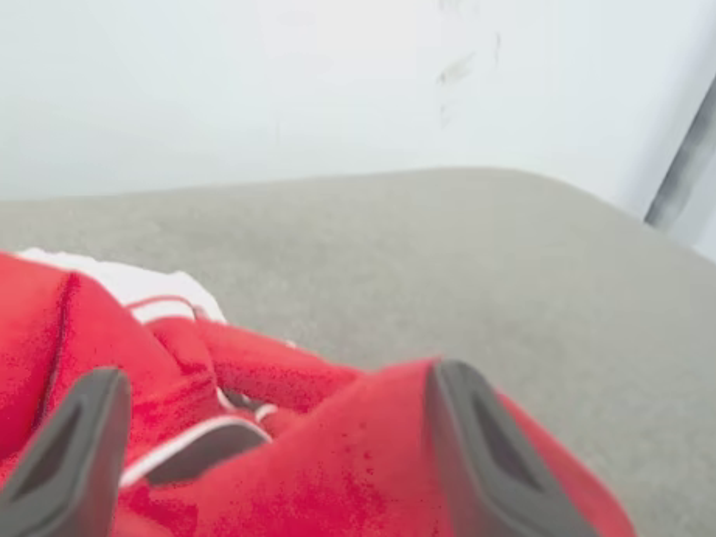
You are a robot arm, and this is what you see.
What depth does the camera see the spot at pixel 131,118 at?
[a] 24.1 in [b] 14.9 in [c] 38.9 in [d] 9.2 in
a
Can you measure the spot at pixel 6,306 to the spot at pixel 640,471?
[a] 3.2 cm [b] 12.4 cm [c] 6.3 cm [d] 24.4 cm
d
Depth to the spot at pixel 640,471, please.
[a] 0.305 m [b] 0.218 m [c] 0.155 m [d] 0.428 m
a
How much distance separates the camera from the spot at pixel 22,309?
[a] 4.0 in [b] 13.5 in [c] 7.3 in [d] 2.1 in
c
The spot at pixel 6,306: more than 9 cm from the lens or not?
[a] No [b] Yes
b
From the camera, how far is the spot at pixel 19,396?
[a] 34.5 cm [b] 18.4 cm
b
